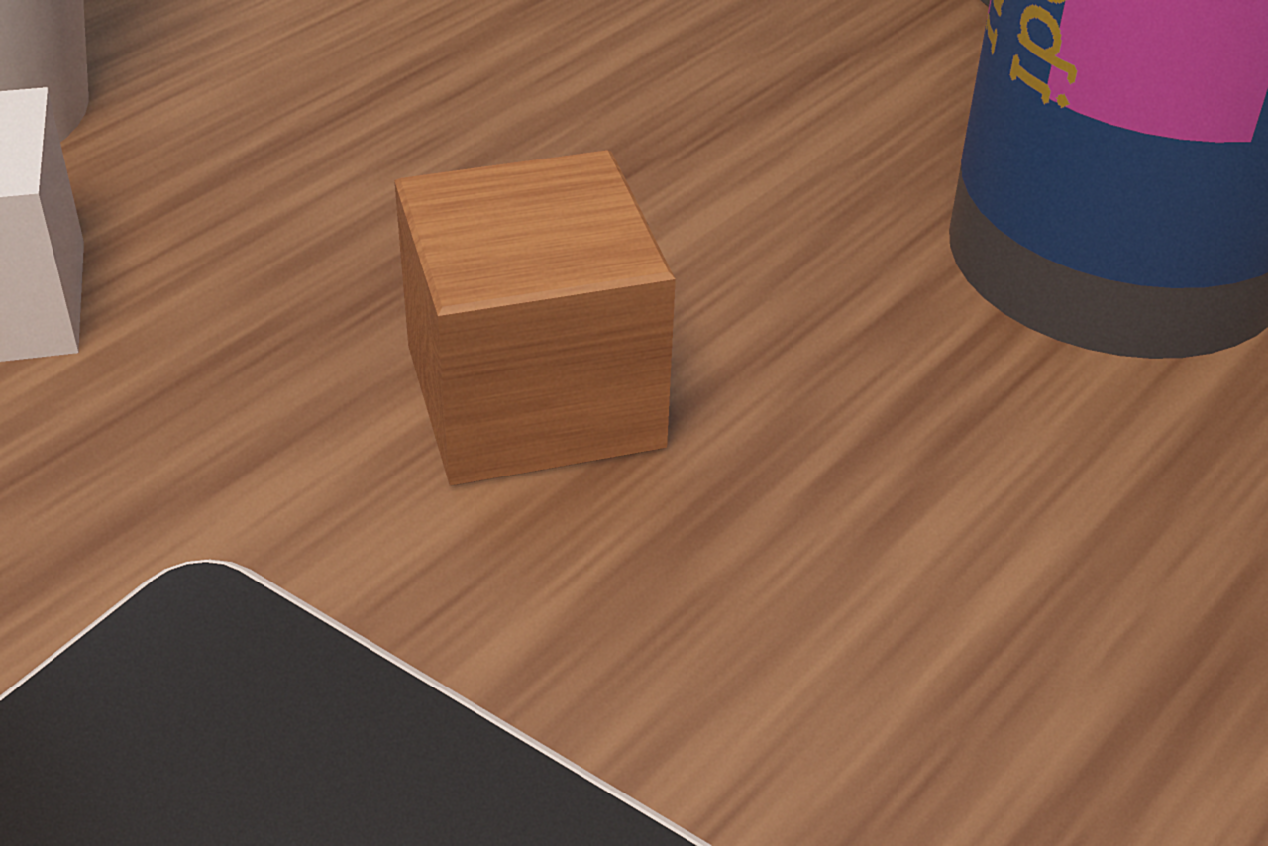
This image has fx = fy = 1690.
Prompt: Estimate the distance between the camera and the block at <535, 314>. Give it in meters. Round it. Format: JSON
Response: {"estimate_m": 0.24}

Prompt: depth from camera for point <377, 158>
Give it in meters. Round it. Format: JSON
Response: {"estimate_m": 0.33}

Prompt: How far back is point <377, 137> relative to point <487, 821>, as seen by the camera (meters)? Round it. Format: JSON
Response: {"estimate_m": 0.13}

